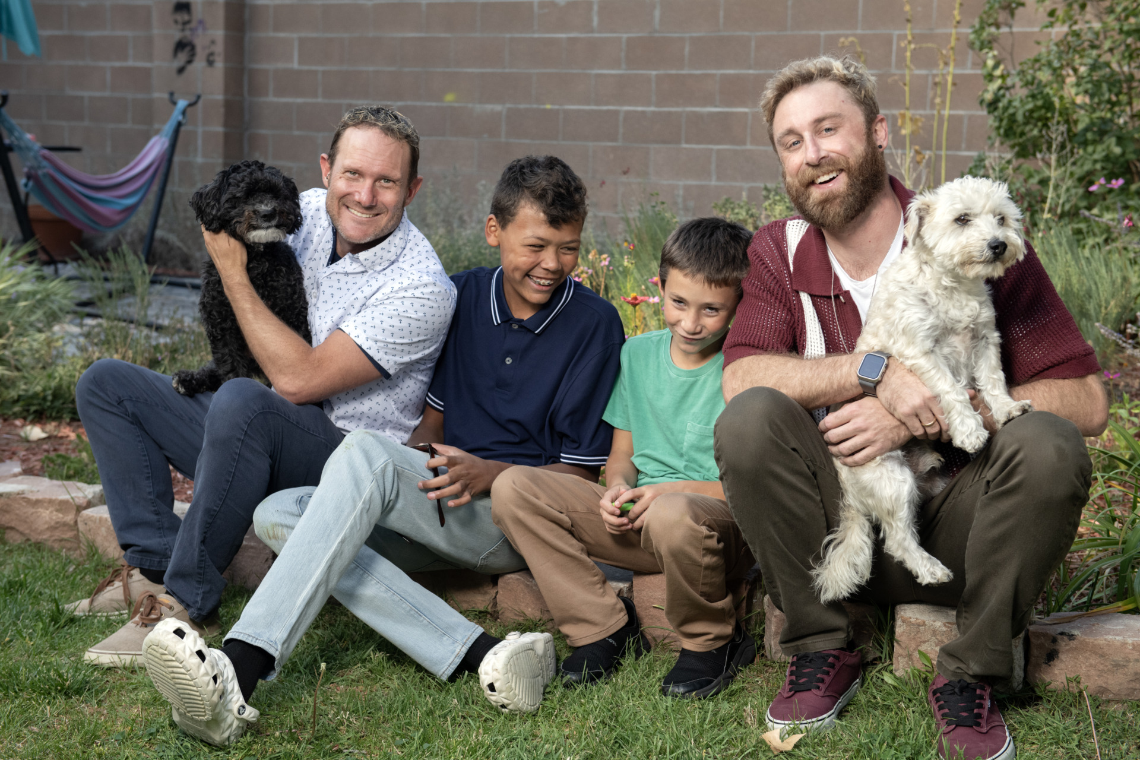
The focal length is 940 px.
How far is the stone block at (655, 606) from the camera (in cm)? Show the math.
Edges: (654, 573), (673, 650)
Physical size ~ 22.8 cm
Size in pixels = sqrt((673 - 654)**2 + (650 - 573)**2) = 79 px
Distance = focal length * physical size / size in pixels = 940 * 22.8 / 79 = 271.3 cm
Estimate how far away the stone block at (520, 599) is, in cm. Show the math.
Edges: (496, 608), (548, 608)
Physical size ~ 15.9 cm
Size in pixels = 548 - 496 = 52 px
Distance = focal length * physical size / size in pixels = 940 * 15.9 / 52 = 287.4 cm
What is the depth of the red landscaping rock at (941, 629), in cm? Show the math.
Edges: (895, 636), (1024, 657)
Physical size ~ 32.8 cm
Size in pixels = sqrt((1024 - 895)**2 + (657 - 636)**2) = 131 px
Distance = focal length * physical size / size in pixels = 940 * 32.8 / 131 = 235.4 cm
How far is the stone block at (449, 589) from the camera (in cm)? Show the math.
Edges: (409, 575), (497, 577)
Physical size ~ 27.7 cm
Size in pixels = sqrt((497 - 409)**2 + (577 - 575)**2) = 88 px
Distance = focal length * physical size / size in pixels = 940 * 27.7 / 88 = 295.9 cm
